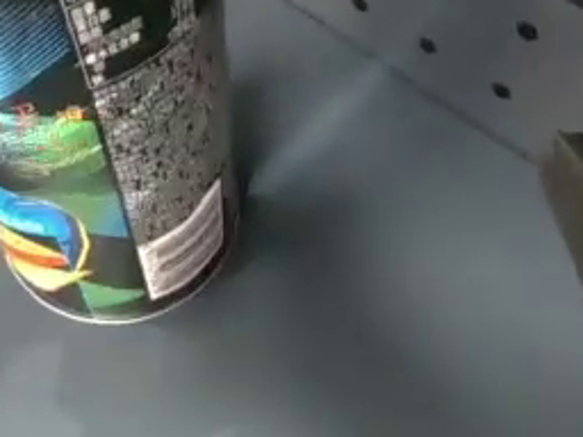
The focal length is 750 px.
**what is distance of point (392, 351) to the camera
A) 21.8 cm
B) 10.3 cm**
A)

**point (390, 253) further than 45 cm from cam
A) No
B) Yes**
A)

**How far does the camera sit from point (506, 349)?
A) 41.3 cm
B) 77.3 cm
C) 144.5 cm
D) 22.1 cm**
D)

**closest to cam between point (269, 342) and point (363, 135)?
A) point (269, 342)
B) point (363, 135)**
A)

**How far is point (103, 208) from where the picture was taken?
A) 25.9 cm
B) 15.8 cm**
B)

